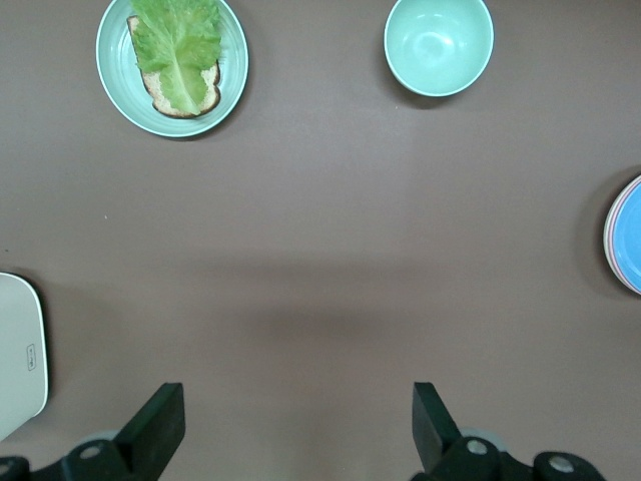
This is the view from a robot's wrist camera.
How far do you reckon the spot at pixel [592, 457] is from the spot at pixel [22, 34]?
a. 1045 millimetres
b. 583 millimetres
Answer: a
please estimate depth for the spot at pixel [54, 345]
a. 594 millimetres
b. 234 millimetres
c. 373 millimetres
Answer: a
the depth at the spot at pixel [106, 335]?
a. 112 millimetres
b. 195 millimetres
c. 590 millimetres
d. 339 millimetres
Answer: c
